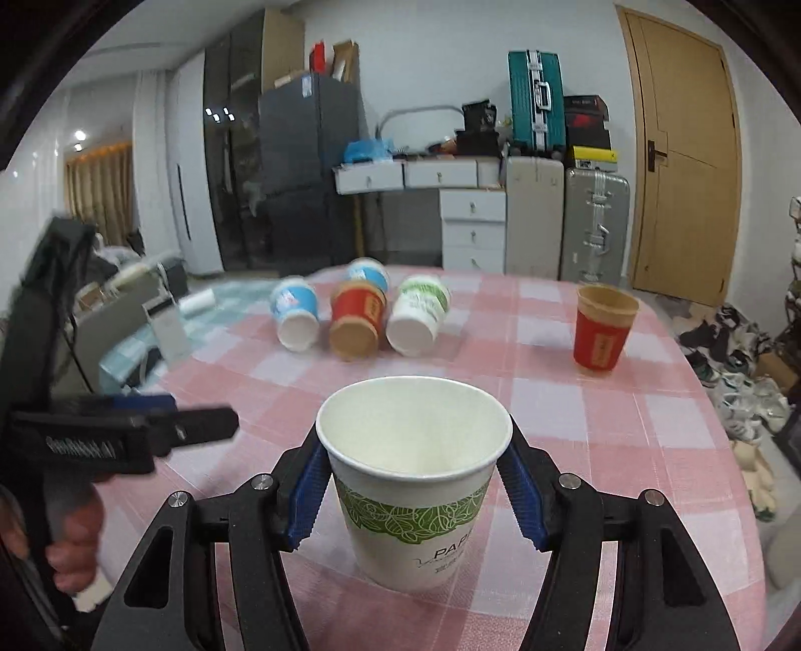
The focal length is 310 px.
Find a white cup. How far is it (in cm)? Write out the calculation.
Position in the image: (421, 306)
Endpoints: (393, 307), (442, 323)
Apparent size = √((442 - 393)² + (323 - 307)²) = 52 px
Physical size ≈ 6.0 cm
Depth = focal length × physical size / apparent size = 310 × 6.0 / 52 = 35.8 cm
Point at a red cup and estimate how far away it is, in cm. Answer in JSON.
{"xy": [607, 310], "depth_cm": 25.5}
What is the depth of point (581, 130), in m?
1.19
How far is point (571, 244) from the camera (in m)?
1.42
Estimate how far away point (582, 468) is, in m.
0.20
